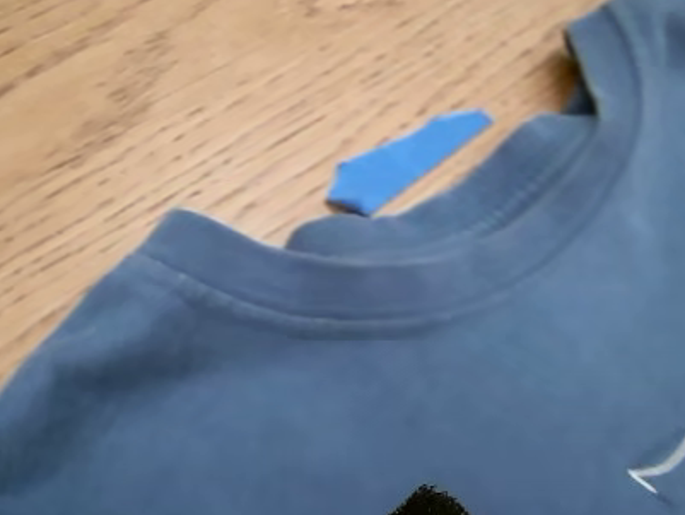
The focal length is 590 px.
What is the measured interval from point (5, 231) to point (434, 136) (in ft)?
0.455

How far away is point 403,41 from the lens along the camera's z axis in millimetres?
231

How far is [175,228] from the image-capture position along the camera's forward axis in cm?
14.8

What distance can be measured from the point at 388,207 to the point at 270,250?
0.053 m

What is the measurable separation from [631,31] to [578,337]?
0.381 feet

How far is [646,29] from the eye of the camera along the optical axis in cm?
21.6

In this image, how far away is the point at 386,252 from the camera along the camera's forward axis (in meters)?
0.170

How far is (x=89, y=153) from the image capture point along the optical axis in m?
0.188

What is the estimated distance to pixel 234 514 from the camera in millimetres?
138

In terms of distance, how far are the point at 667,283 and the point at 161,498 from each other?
159mm

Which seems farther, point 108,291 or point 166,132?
point 166,132

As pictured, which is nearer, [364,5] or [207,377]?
[207,377]

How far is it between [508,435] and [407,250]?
2.30 inches

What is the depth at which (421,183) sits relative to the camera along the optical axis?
7.89 inches

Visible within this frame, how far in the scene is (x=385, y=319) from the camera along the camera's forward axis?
163 mm

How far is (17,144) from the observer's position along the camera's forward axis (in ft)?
0.611

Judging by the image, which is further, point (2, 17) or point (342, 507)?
point (2, 17)

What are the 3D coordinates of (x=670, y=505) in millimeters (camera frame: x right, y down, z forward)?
(86, 65, 151)

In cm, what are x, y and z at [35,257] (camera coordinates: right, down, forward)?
(-8.7, 0.0, 17.0)

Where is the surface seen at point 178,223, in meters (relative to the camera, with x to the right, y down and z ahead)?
(-0.041, -0.008, 0.149)

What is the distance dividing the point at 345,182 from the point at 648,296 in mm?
100
